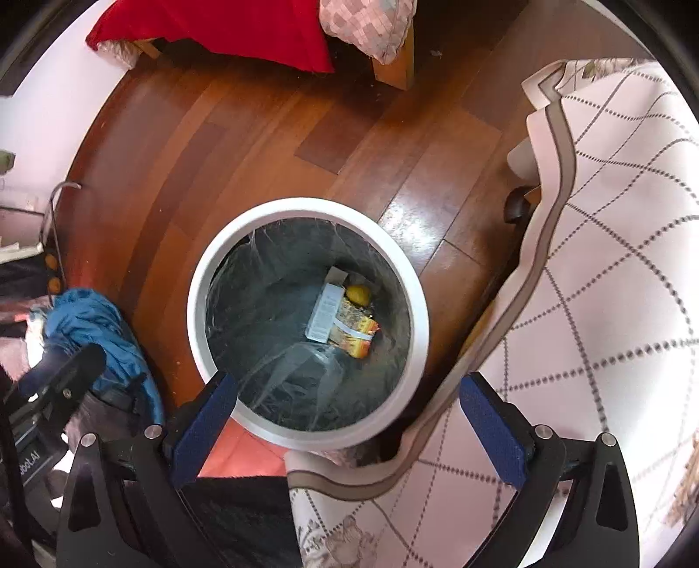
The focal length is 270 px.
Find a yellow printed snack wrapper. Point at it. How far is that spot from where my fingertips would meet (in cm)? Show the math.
Where the fingertips would meet: at (349, 371), depth ≈ 12.9 cm
Yellow printed snack wrapper: at (353, 330), depth ≈ 43.0 cm
Forward = object depth - fingertip depth = 43.0 - 12.9 = 30.1 cm
Right of the fingertips ≈ 0.8 cm
Down from the fingertips ≈ 1.7 cm
Straight-line distance = √(forward² + right² + down²) = √(30.1² + 0.8² + 1.7²) = 30.2 cm
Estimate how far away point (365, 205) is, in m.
0.500
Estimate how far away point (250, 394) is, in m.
0.290
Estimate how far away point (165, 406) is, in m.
0.611
